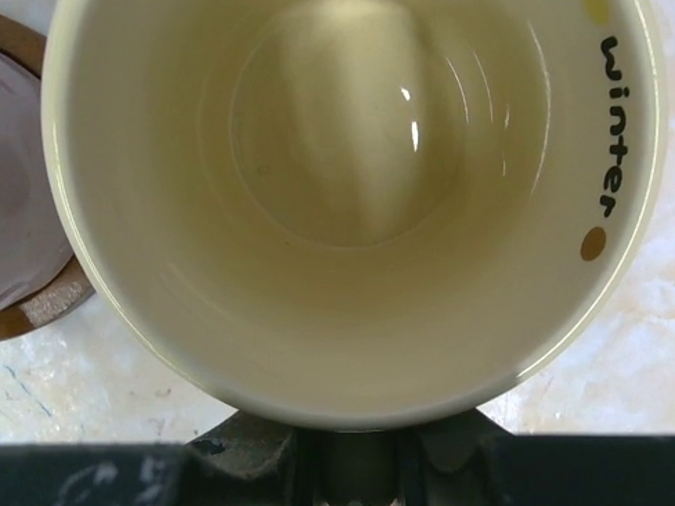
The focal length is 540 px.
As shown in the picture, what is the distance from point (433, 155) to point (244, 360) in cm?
8.1

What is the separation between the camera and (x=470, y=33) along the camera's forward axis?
0.401 feet

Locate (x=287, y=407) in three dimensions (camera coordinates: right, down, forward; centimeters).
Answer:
(-0.8, 2.4, 8.3)

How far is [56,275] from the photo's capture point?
184 mm

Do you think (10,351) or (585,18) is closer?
(585,18)

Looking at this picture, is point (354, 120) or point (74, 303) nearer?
point (354, 120)

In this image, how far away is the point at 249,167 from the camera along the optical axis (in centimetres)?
14.2

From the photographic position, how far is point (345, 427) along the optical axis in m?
0.084

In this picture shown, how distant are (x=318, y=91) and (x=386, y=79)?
18 millimetres

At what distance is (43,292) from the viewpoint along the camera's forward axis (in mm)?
187

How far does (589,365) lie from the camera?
0.196 meters

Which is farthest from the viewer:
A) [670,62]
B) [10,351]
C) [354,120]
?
[10,351]

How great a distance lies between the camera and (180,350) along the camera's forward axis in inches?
3.27

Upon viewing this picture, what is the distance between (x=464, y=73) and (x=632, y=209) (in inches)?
2.63

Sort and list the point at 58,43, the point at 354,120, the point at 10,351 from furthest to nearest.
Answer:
the point at 10,351
the point at 354,120
the point at 58,43

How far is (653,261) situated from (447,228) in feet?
0.349

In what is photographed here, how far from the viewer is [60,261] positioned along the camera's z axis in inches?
6.98

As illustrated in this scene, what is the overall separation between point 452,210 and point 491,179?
0.015 meters

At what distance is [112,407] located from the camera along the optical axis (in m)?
0.204

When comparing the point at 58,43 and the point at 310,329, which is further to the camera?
the point at 310,329

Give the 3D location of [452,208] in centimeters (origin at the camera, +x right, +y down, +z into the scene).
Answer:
(3.0, -1.1, 13.6)

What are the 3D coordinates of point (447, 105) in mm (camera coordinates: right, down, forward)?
(29, -38, 140)

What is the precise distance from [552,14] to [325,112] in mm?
66
